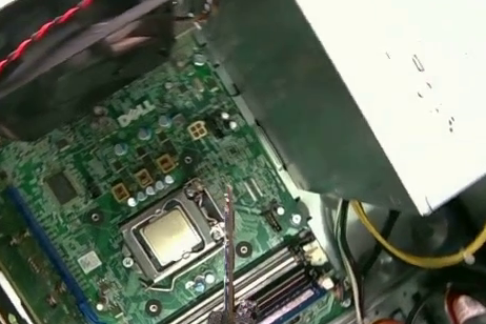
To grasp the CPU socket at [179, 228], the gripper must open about 0.05m.
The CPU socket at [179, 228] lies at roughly 0.29m from the camera.
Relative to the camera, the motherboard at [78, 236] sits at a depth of 0.29m.
